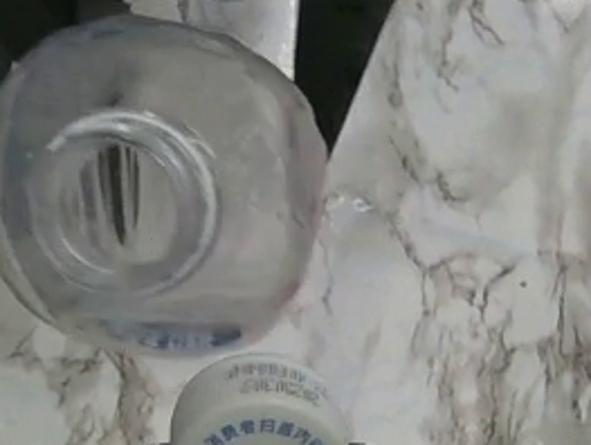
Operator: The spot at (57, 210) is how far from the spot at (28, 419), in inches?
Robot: 10.0 in
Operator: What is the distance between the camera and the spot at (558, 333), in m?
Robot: 0.434 m
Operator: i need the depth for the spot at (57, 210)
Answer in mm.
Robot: 161 mm
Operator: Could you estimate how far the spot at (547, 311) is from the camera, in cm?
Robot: 43.4 cm
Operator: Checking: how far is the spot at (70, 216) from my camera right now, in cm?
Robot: 15.9 cm
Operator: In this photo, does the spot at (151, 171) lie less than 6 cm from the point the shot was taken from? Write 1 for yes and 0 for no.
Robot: 0
